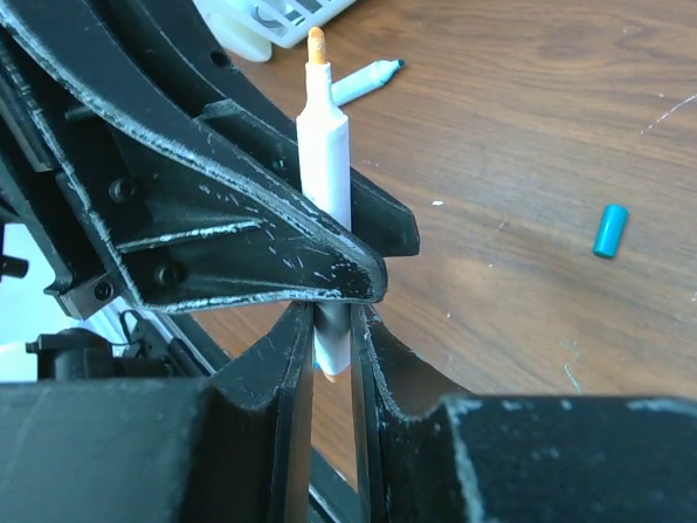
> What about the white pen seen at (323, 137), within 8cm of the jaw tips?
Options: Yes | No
Yes
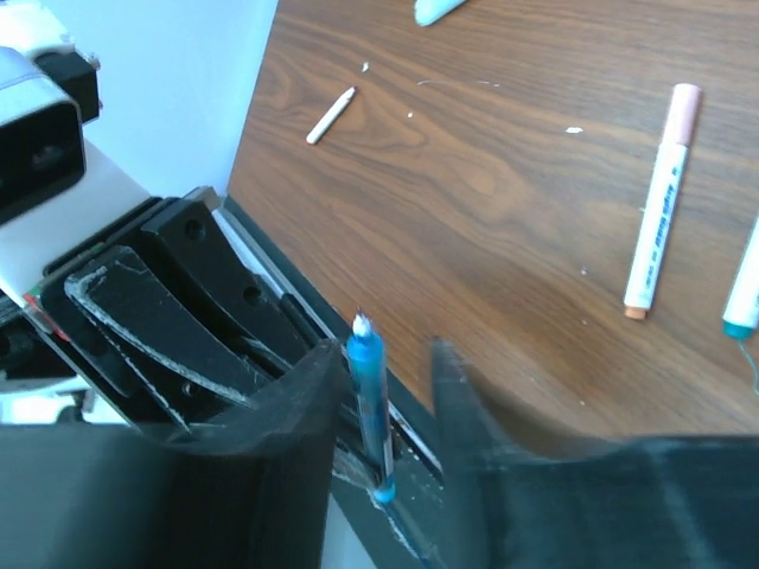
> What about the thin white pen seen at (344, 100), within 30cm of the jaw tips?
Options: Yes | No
No
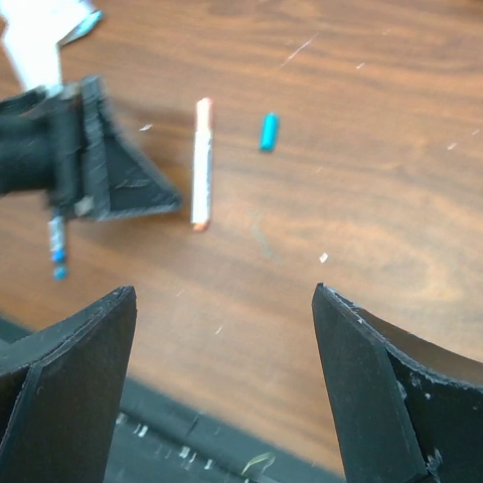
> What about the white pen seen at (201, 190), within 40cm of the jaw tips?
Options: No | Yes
Yes
